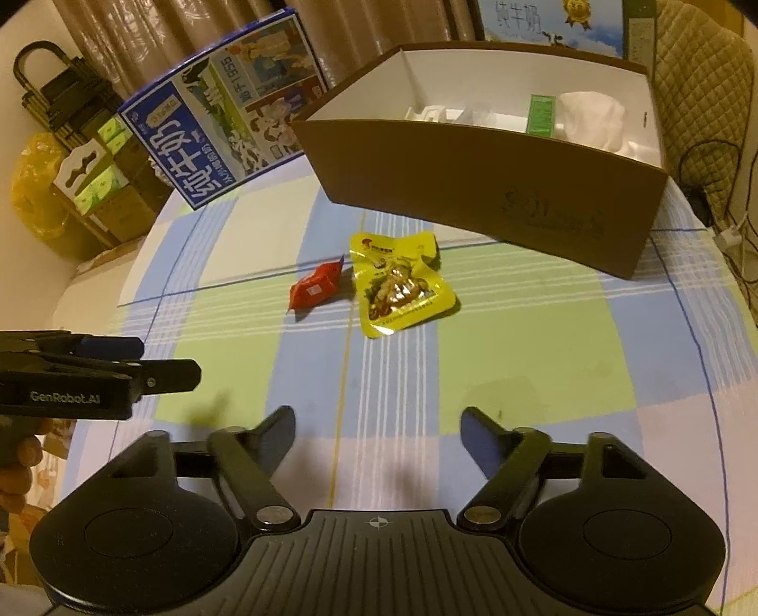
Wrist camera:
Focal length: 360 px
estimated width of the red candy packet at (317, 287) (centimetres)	2.7
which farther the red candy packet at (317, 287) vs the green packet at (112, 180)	green packet
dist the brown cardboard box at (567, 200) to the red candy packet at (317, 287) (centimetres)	22.5
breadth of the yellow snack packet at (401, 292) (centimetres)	7.3
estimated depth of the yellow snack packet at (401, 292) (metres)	0.294
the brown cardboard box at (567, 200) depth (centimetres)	22.7
